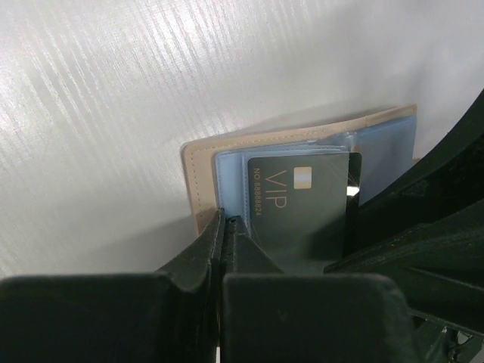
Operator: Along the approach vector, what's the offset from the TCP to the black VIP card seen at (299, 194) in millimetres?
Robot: 6 mm more.
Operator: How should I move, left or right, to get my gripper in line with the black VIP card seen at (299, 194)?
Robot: Right, I think.
